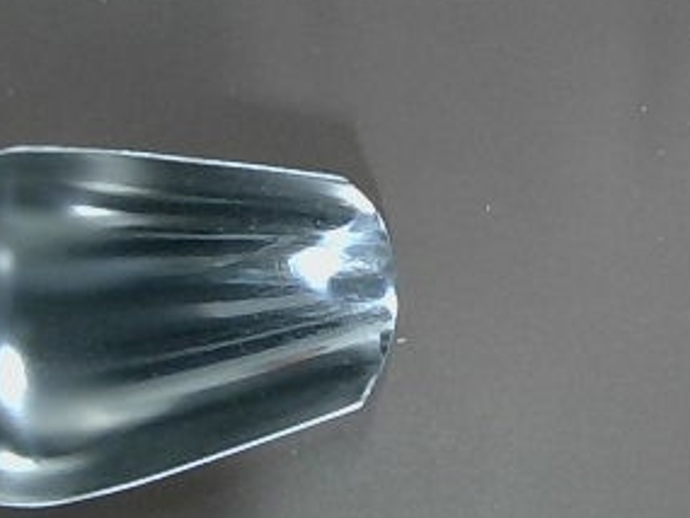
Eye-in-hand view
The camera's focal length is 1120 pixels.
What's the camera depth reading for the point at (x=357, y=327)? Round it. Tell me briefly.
Somewhere near 34 cm.

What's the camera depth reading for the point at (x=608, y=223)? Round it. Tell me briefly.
Somewhere near 34 cm.

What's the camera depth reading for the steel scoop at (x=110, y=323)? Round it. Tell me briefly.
Somewhere near 33 cm.

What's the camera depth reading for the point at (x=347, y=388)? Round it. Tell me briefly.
Somewhere near 34 cm.

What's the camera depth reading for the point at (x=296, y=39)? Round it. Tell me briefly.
Somewhere near 34 cm.

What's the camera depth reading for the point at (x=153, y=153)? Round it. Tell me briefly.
Somewhere near 31 cm.

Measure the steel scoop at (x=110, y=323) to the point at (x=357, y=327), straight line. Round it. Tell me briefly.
Roughly 7 cm.

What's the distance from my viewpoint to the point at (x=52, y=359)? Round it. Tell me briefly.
Estimated at 33 cm.

